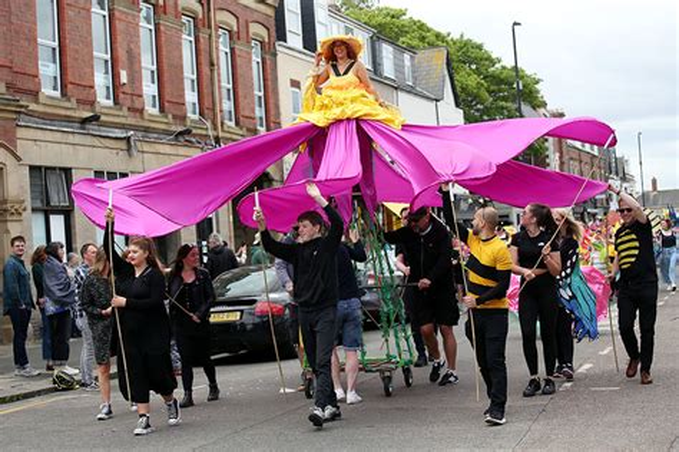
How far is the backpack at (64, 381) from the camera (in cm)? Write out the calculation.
Edges: (51, 381), (77, 381)
Real size ≈ 33.8 cm
Size in pixels = 77 - 51 = 26 px
Focal length ≈ 1020 px
Distance from the camera = focal length · real size / size in pixels = 1020 · 33.8 / 26 = 1326.0 cm
